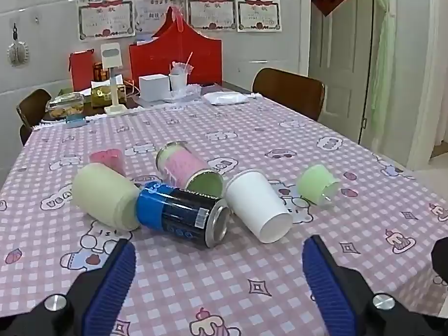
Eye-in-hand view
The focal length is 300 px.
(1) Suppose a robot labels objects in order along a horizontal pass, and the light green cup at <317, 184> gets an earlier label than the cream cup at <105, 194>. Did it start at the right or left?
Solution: Right
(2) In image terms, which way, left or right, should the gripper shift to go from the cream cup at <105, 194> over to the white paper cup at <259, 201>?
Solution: Right
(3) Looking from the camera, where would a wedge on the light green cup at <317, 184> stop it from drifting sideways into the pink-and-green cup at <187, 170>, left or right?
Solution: Left
